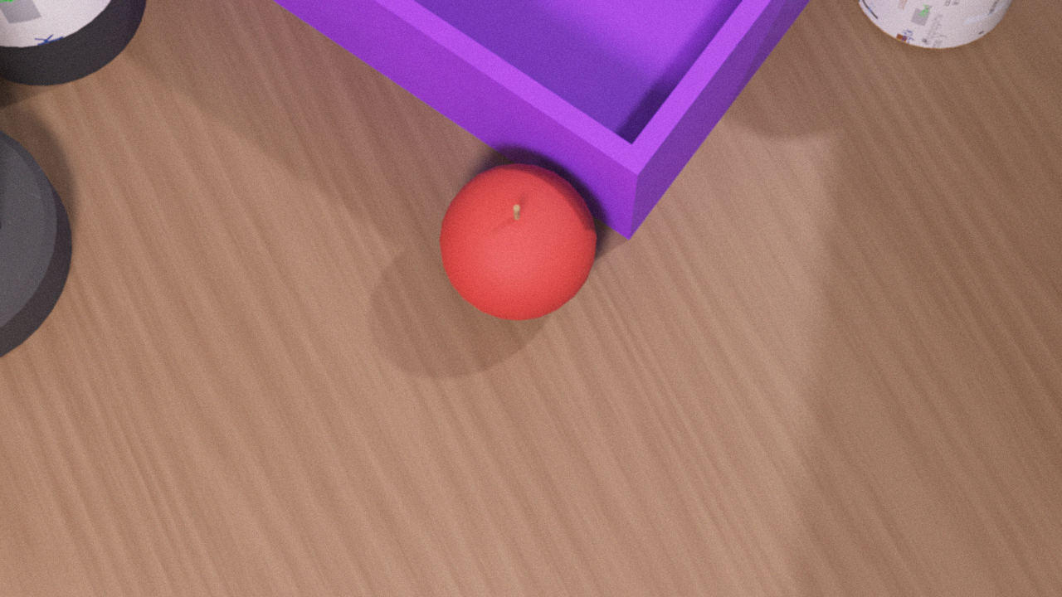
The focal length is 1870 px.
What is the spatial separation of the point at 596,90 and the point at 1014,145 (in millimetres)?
184

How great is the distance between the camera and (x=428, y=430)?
0.780 metres

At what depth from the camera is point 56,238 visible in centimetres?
77.5

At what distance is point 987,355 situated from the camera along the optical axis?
788 mm

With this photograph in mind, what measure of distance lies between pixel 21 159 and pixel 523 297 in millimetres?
219

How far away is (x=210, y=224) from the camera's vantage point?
31.84 inches

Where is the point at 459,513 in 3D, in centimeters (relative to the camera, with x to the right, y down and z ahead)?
(-2.9, 8.8, 76.9)

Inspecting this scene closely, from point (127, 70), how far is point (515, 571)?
28.3 cm

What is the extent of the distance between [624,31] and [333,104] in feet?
0.437

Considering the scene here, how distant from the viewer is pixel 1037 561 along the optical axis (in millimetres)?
761

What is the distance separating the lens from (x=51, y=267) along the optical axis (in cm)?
77.5

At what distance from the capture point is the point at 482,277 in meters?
0.749

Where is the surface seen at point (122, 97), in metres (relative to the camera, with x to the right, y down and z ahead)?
(-0.181, -0.089, 0.828)

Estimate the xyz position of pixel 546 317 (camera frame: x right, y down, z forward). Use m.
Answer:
(0.007, 0.008, 0.795)

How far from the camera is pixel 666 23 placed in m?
0.834

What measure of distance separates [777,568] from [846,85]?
218 millimetres

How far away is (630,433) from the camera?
779 mm

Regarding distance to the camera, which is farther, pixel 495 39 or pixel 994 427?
pixel 495 39

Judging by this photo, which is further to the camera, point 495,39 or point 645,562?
point 495,39

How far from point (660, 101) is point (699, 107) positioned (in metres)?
0.061
